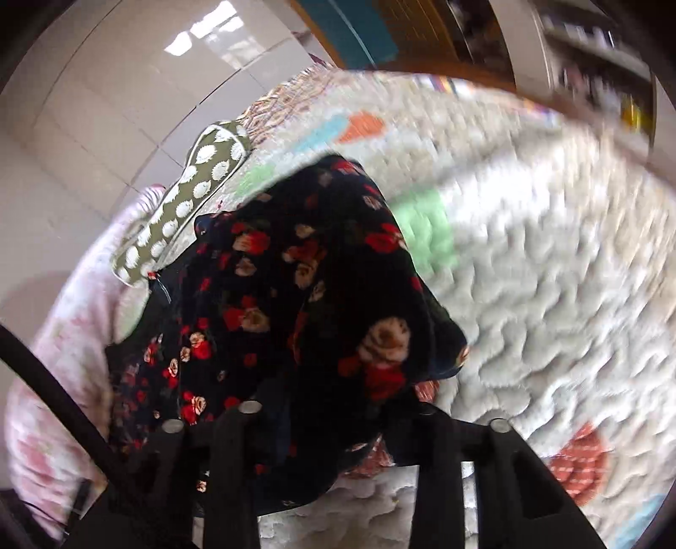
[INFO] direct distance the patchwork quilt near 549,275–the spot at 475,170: 8.4 cm
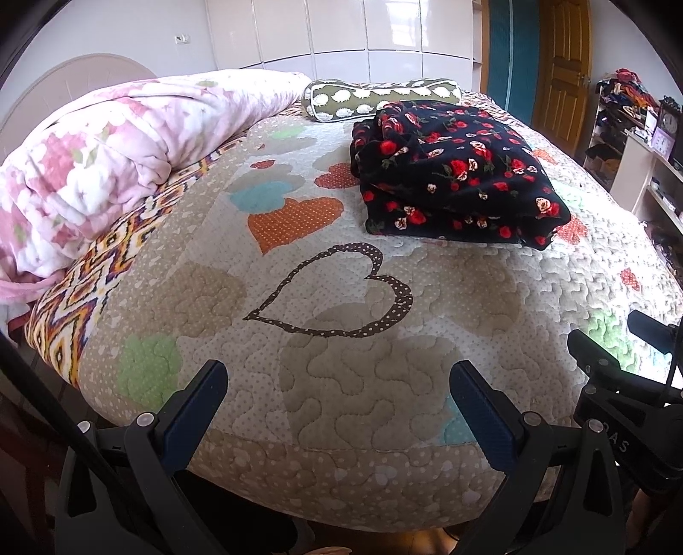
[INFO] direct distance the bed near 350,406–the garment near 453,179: 19.4 cm
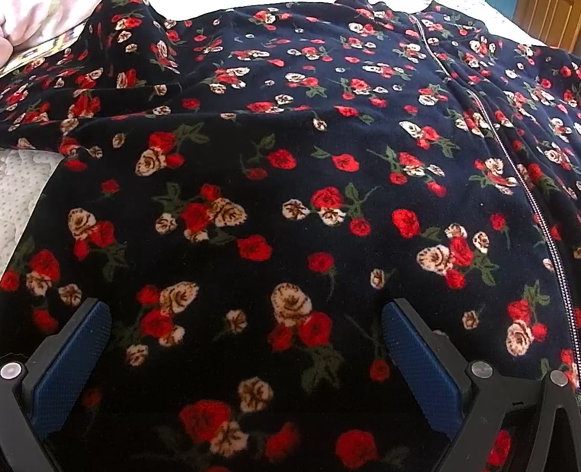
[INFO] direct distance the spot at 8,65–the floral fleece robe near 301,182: 48.9 cm
